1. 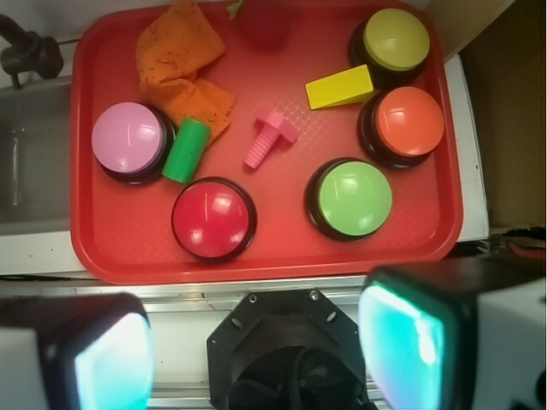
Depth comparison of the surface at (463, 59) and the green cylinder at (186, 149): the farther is the surface at (463, 59).
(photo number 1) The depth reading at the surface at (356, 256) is 29.1 centimeters.
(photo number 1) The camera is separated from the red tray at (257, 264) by 28.9 centimeters.
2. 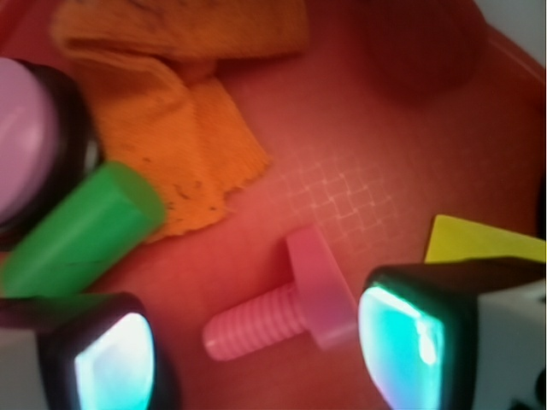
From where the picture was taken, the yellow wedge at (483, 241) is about 11.2 centimeters away.
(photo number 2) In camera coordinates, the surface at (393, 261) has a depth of 11.9 centimeters.
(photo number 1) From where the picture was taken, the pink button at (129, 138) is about 26.7 centimeters away.
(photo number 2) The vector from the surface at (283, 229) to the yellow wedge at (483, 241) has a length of 8.4 centimeters.
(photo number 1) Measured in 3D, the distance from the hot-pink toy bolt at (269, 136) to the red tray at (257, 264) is 12.9 centimeters.
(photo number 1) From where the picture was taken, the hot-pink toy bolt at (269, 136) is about 27.6 centimeters away.
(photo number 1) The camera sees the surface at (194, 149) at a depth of 27.1 centimeters.
